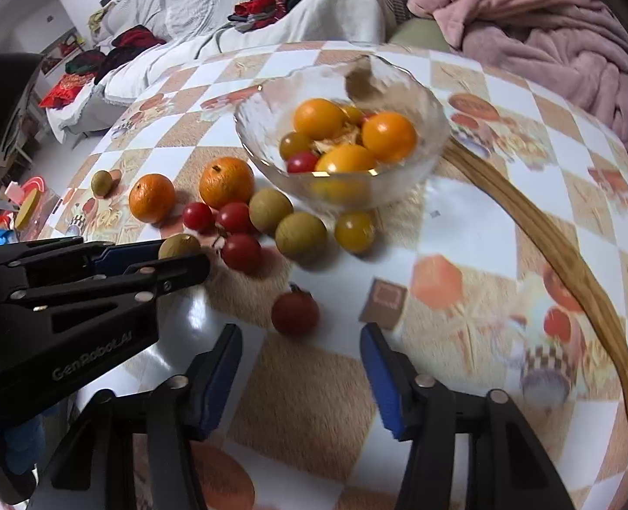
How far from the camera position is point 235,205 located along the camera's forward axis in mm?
152

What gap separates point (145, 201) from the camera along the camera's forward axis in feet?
0.53

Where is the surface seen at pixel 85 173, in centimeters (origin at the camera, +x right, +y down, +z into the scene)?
(-32.0, -11.9, 26.1)

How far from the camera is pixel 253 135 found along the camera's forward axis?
0.507ft

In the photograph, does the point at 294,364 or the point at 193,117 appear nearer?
the point at 294,364

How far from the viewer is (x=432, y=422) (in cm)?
5.3

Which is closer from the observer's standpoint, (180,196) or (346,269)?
(346,269)

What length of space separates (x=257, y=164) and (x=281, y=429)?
5.38 inches

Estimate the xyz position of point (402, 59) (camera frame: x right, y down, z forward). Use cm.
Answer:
(10.3, -22.2, 23.3)

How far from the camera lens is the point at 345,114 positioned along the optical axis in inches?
6.58

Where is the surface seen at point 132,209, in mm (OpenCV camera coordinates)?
(-135, -35, 165)

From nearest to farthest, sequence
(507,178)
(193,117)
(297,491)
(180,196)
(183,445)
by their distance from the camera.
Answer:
(183,445) → (297,491) → (507,178) → (180,196) → (193,117)

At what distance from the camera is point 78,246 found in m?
0.11

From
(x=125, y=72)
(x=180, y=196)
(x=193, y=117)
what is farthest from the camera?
(x=125, y=72)

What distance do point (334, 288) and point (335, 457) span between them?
88mm

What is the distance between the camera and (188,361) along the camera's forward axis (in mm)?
132

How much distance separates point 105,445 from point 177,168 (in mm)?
226

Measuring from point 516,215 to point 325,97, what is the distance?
0.17 meters

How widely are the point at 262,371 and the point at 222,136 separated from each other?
20.1 cm

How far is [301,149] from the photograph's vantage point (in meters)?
0.17

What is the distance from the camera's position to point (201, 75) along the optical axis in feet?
0.99

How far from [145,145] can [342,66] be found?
0.23m

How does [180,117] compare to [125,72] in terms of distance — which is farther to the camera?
[125,72]
